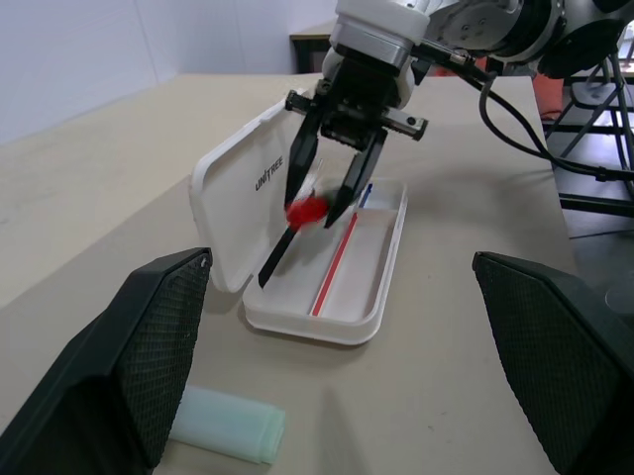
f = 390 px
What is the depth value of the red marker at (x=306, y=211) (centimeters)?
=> 26.2 cm
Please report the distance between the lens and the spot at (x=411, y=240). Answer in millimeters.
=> 292 mm
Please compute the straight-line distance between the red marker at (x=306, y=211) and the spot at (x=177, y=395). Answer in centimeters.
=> 19.2 cm
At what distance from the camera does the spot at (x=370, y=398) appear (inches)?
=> 7.3 in
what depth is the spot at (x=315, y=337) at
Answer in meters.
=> 0.217 m
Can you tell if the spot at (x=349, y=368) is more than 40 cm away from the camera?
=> Nope
